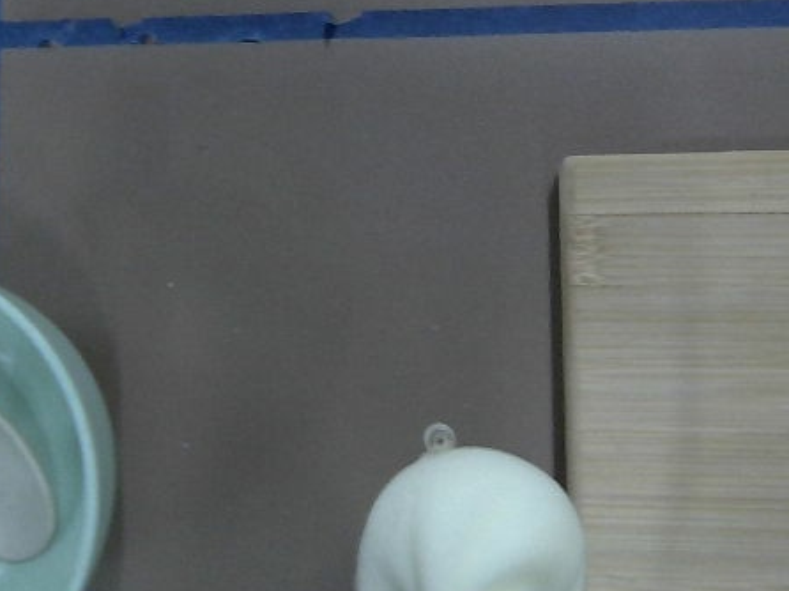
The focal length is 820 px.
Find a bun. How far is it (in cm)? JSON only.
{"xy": [473, 542], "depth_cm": 15.5}
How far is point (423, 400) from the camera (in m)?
0.284
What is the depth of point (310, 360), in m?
0.289
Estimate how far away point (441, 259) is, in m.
0.286
